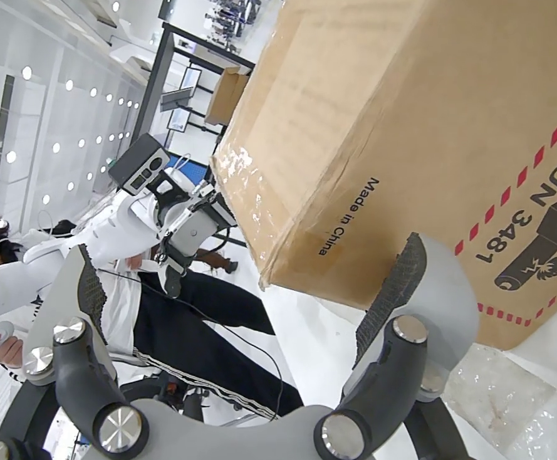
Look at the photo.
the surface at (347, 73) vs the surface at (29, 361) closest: surface at (29, 361)
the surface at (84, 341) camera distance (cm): 7.3
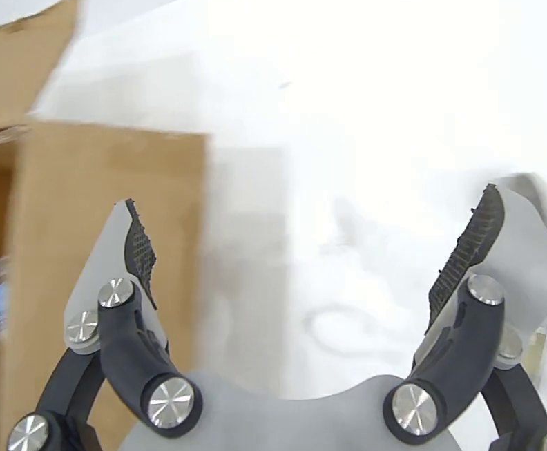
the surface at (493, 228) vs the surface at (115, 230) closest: surface at (493, 228)
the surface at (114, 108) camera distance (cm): 40.3
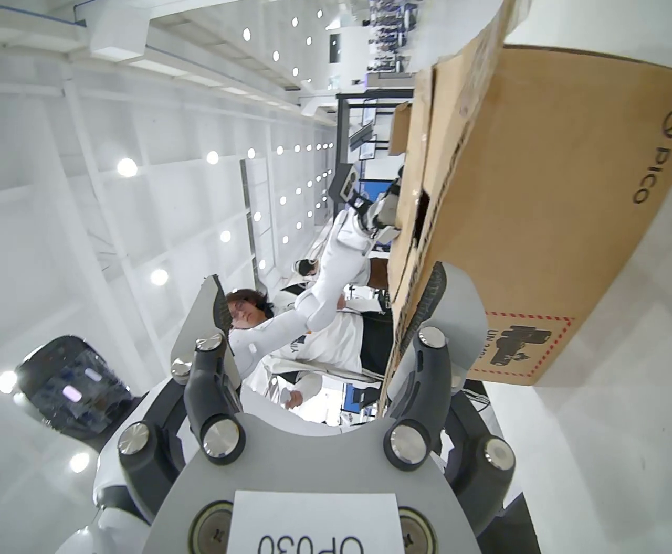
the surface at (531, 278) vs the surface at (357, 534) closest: surface at (357, 534)
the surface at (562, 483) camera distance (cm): 20.0
